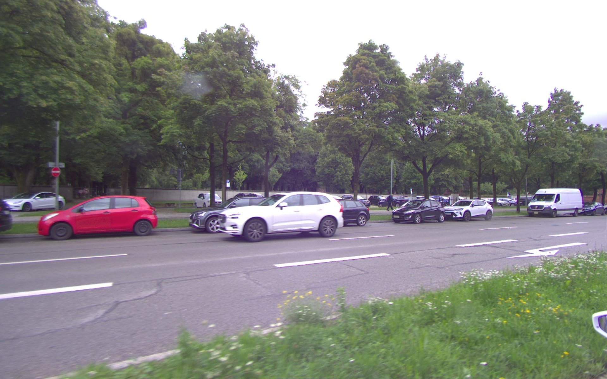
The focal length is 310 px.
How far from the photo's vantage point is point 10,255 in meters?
7.29

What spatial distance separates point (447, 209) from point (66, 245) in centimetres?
2127

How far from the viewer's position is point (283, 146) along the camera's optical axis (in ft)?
53.3

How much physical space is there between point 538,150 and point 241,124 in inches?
1164

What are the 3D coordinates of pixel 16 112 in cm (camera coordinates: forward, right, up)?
(1205, -1119, 296)

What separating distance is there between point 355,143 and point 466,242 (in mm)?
10592

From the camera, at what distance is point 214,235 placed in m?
11.0

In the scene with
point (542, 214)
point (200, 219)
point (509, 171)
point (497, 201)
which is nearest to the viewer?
point (200, 219)

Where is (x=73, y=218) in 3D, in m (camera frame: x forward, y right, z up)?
(10.67, -7.96, -0.87)

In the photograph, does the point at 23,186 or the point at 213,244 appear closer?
the point at 213,244

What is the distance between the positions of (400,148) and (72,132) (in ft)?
88.5

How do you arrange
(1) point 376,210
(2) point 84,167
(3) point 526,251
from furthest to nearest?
1. (2) point 84,167
2. (1) point 376,210
3. (3) point 526,251

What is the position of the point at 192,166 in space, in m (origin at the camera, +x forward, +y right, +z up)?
(38.83, -14.21, 3.05)

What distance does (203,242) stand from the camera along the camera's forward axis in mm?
9444

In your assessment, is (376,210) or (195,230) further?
(376,210)

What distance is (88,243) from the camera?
9.14m

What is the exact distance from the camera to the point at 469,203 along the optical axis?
866 inches

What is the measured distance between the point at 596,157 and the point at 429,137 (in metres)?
27.1

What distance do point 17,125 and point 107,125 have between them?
7622 mm

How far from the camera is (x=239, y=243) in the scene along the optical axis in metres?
9.10

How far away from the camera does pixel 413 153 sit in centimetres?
2310

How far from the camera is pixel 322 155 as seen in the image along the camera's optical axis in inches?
2222
